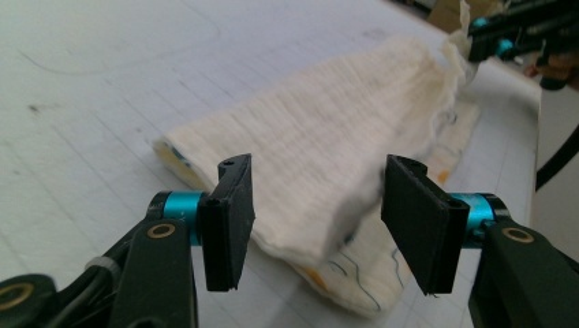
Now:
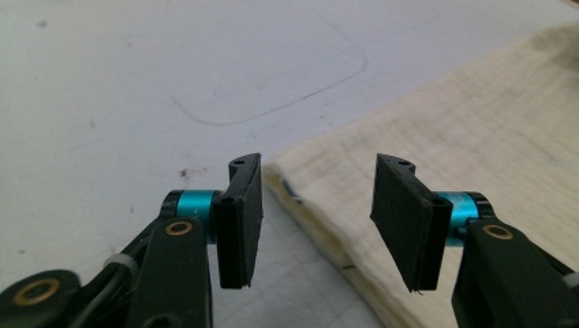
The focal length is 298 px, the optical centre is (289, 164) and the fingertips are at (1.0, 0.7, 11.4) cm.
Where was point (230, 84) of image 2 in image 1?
[85, 44]
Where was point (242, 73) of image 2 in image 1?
[98, 36]
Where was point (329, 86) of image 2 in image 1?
[184, 49]
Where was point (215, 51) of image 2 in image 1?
[69, 17]
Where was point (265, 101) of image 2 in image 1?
[121, 58]
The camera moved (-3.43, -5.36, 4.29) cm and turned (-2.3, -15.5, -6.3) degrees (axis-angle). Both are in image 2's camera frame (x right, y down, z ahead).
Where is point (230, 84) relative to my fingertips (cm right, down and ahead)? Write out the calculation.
Same point in image 1: (85, 44)
Lens distortion: small
Without the rotation = (85, 44) rotated by (2.3, 15.5, 6.3) degrees = (197, 31)
Disparity in y = 31 − 84 = -53 px
Pixels from centre = 31 − 164 = -133 px
Depth = (focal length × move down − pixels from centre × move ahead) ÷ disparity = (298 × (-5.36) − (-133) × 4.29) ÷ (-53) = (-1597.28 − (-570.57)) ÷ (-53) = -1026.71 ÷ (-53) = 19.4 cm
Right of the camera = (x − centre x) × depth ÷ focal length = (230 − 289) × 19.4 ÷ 298 = -3.8 cm
Down from the camera = (y − centre y) × depth ÷ focal length = (84 − 164) × 19.4 ÷ 298 = -5.2 cm
Offset = (right, down, depth) − fingertips = (-3.8, -5.2, 19.4) − (1.0, 0.7, 11.4) = (-4.8, -5.9, 8.0) cm
Between the fingers? no
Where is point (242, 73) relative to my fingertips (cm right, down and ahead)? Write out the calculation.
Same point in image 1: (98, 36)
Lens distortion: small
Without the rotation = (98, 36) rotated by (2.3, 15.5, 6.3) degrees = (208, 23)
Disparity in y = 23 − 73 = -50 px
Pixels from centre = 23 − 164 = -141 px
Depth = (focal length × move down − pixels from centre × move ahead) ÷ disparity = (298 × (-5.36) − (-141) × 4.29) ÷ (-50) = (-1597.28 − (-604.89)) ÷ (-50) = -992.39 ÷ (-50) = 19.8 cm
Right of the camera = (x − centre x) × depth ÷ focal length = (242 − 289) × 19.8 ÷ 298 = -3.1 cm
Down from the camera = (y − centre y) × depth ÷ focal length = (73 − 164) × 19.8 ÷ 298 = -6.0 cm
Offset = (right, down, depth) − fingertips = (-3.1, -6.0, 19.8) − (1.0, 0.7, 11.4) = (-4.1, -6.7, 8.4) cm
Between the fingers? no
